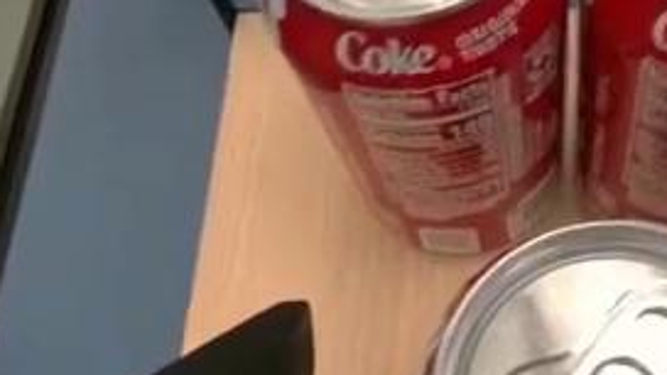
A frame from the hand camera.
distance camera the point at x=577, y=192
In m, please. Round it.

Approximately 0.24 metres

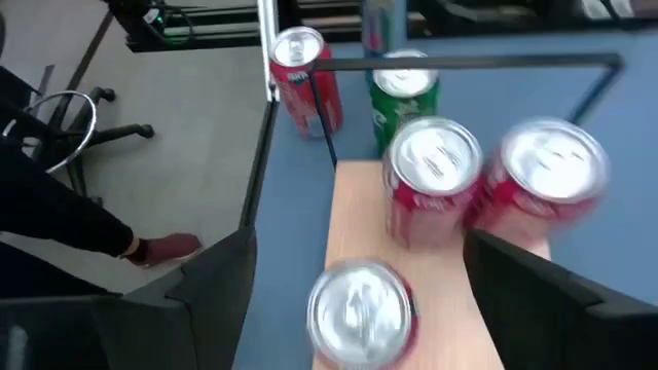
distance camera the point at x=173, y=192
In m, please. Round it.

Approximately 1.35 metres

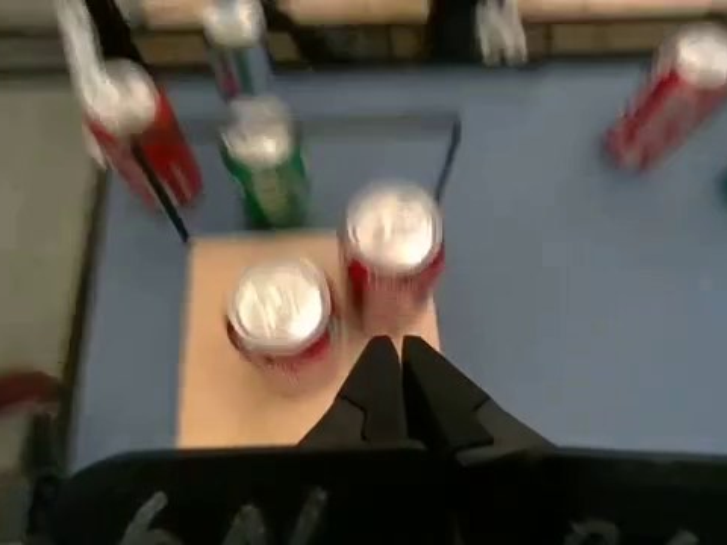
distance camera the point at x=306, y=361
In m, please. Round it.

Approximately 0.27 metres

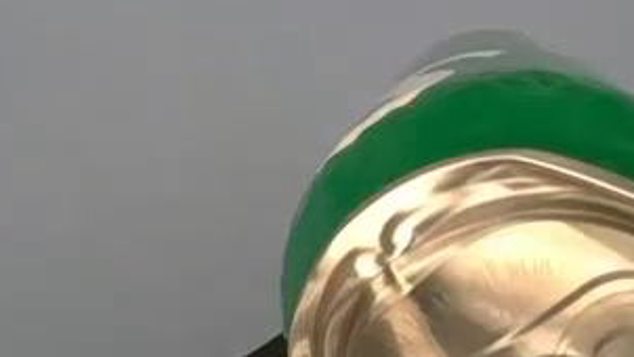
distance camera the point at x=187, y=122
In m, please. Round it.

Approximately 0.30 metres

